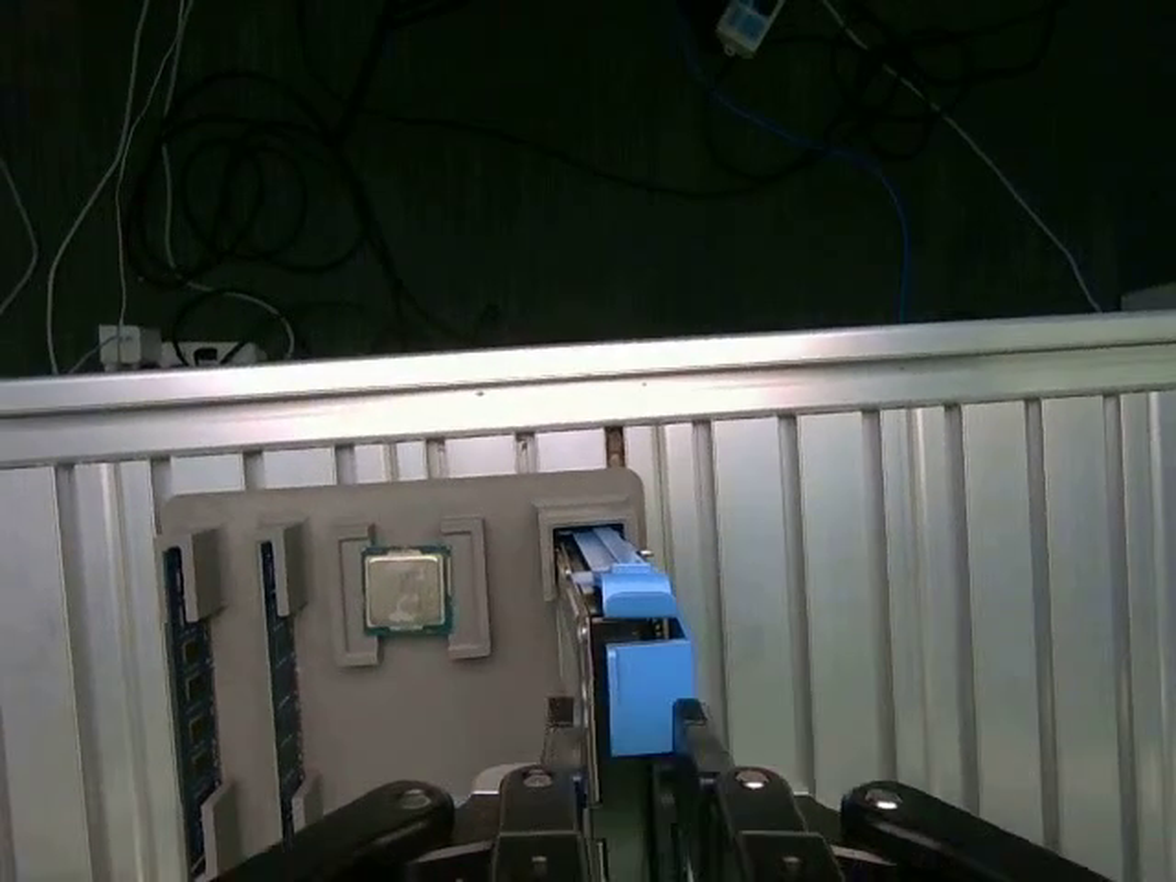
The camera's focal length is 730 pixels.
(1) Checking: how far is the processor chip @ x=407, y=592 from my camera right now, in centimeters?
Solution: approximately 30.1 cm
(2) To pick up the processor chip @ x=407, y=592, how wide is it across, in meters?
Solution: approximately 0.035 m
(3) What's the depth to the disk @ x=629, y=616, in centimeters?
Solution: approximately 17.2 cm
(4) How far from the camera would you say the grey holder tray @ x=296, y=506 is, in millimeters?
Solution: approximately 308 mm
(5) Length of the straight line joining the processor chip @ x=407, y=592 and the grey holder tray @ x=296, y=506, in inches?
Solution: approximately 2.4 in
